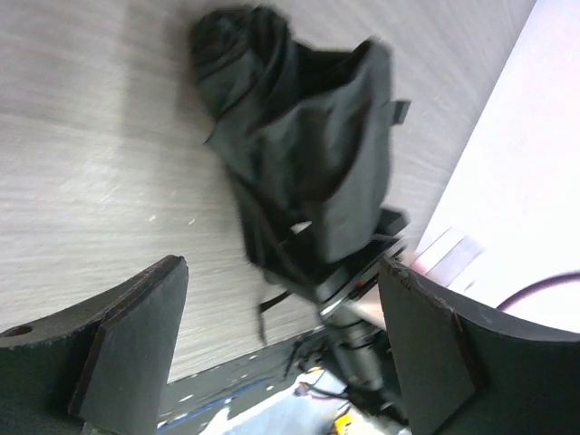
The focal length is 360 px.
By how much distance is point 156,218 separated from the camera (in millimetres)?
253

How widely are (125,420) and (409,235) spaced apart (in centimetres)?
66.3

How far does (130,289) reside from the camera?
0.341 ft

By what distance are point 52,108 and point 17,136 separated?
21 millimetres

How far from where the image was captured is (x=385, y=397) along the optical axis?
29.9 centimetres

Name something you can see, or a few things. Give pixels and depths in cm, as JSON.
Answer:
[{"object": "umbrella", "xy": [304, 168], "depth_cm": 20.7}]

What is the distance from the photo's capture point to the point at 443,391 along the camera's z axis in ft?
0.284

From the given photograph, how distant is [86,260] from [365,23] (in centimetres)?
30.6

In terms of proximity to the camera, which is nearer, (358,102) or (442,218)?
(358,102)

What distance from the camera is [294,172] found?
0.731 feet

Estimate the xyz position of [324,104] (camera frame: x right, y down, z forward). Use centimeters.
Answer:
(1.7, -5.7, 17.7)

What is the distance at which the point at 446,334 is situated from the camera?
0.084 metres

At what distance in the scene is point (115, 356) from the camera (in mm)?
81

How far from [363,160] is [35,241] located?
0.191 meters

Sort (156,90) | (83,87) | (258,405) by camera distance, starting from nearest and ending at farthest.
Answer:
(83,87) → (156,90) → (258,405)

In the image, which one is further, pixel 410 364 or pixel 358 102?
pixel 358 102

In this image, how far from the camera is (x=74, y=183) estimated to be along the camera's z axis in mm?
203

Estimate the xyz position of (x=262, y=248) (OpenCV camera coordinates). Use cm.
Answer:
(-2.2, 2.2, 27.3)
